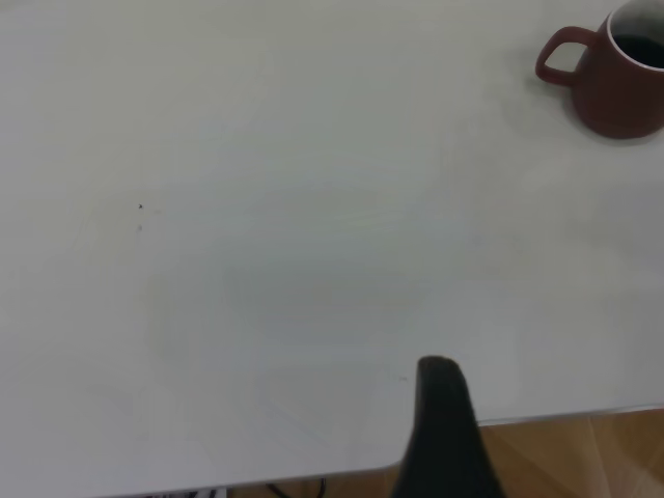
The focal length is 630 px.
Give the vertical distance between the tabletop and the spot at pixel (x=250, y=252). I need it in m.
0.000 m.
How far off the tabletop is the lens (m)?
0.469 m.
